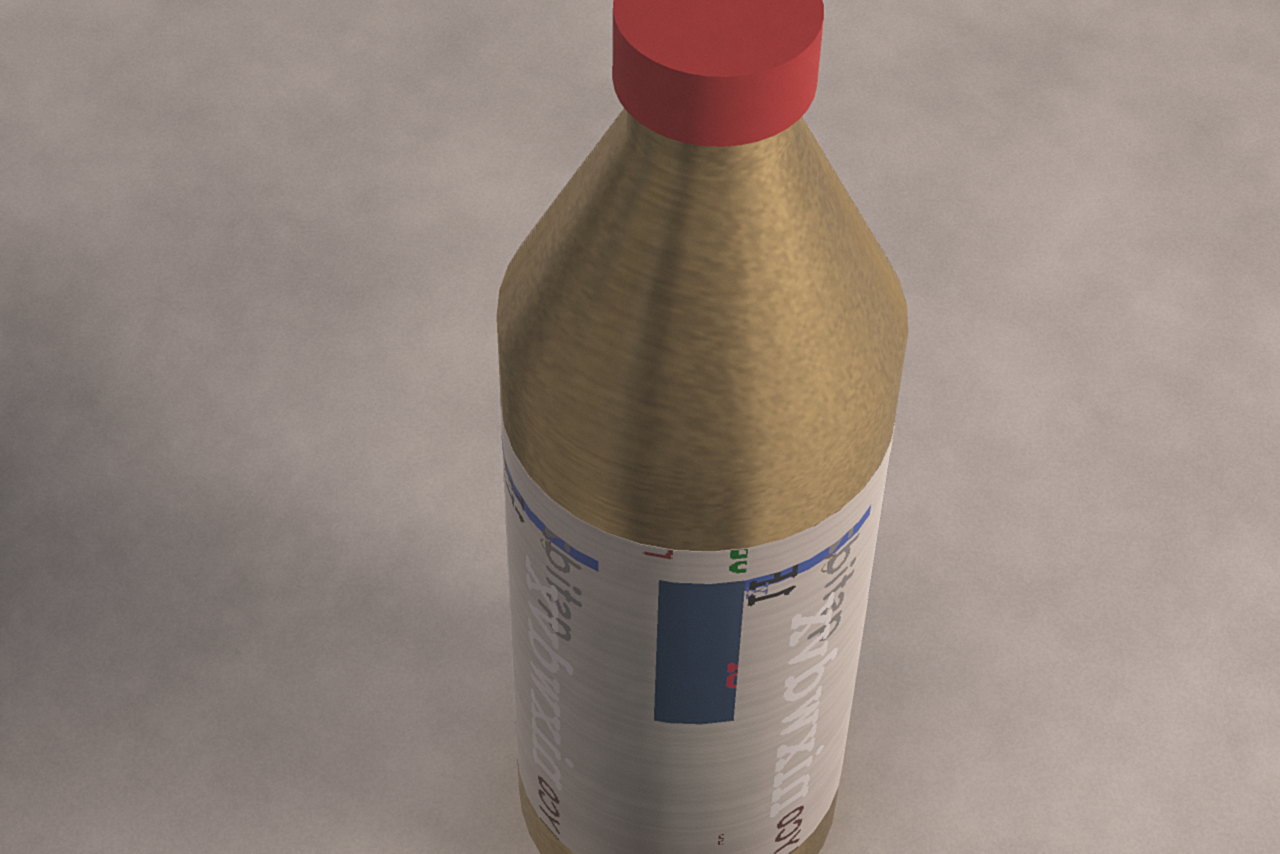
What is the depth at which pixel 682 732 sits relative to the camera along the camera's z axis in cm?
40.9

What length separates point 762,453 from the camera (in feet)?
1.16

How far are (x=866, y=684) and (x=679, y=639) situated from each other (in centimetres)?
12.3

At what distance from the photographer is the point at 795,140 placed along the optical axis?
13.37 inches

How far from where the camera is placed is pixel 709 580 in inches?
14.72

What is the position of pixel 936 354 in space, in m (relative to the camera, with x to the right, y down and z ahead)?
(0.073, -0.018, 0.564)

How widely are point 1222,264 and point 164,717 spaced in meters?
0.29

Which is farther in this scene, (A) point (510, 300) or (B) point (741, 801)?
(B) point (741, 801)

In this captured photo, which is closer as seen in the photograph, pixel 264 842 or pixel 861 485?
pixel 861 485

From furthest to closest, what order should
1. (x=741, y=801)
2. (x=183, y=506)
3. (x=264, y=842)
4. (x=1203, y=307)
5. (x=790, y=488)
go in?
(x=1203, y=307) → (x=183, y=506) → (x=264, y=842) → (x=741, y=801) → (x=790, y=488)

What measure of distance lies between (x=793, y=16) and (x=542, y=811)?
0.632ft

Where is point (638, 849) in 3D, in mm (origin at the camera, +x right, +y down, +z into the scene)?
(0, 81, 442)

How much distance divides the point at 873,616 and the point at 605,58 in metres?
0.20

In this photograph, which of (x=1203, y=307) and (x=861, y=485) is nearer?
(x=861, y=485)

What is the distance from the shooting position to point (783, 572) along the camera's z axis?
0.38 m

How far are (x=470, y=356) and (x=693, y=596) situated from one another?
0.20m

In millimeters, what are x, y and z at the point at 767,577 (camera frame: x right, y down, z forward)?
(21, 25, 377)

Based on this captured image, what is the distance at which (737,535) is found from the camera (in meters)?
0.37

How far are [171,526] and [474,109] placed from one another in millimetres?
156

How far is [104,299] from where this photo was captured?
0.57 meters

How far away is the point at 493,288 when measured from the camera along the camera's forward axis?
1.889ft

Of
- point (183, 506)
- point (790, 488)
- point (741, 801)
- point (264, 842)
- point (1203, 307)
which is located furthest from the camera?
point (1203, 307)

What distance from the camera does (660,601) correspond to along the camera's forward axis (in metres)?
0.38
